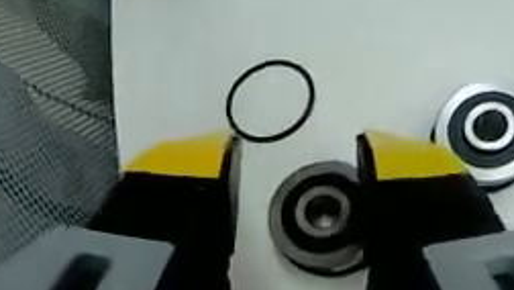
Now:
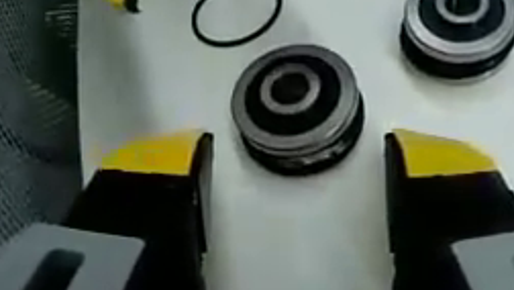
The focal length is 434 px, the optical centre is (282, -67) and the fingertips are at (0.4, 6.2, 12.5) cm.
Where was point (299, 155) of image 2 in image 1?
[330, 266]
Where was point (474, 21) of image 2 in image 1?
[501, 148]
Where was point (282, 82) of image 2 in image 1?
[316, 205]
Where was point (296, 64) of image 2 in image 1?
[328, 186]
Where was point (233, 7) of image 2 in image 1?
[267, 98]
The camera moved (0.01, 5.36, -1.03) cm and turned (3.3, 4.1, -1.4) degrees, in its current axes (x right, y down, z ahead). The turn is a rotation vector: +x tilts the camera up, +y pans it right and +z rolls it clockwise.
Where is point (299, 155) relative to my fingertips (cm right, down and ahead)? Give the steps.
Match in image 1: (330, 266)
Lens distortion: too large to triangulate
Estimated depth ≈ 11.8 cm
Right of the camera ≈ 0.5 cm
Down from the camera ≈ 6.7 cm
Offset = (right, down, depth) - fingertips = (0.5, 6.7, 11.8) - (0.4, 6.2, 12.5) = (0.1, 0.5, -0.7) cm
Between the fingers? yes
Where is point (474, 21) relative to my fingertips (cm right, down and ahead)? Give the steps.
Match in image 1: (501, 148)
Lens distortion: too large to triangulate
Estimated depth ≈ 13.4 cm
Right of the camera ≈ 6.5 cm
Down from the camera ≈ 3.0 cm
Offset = (right, down, depth) - fingertips = (6.5, 3.0, 13.4) - (0.4, 6.2, 12.5) = (6.1, -3.2, 0.9) cm
Between the fingers? no
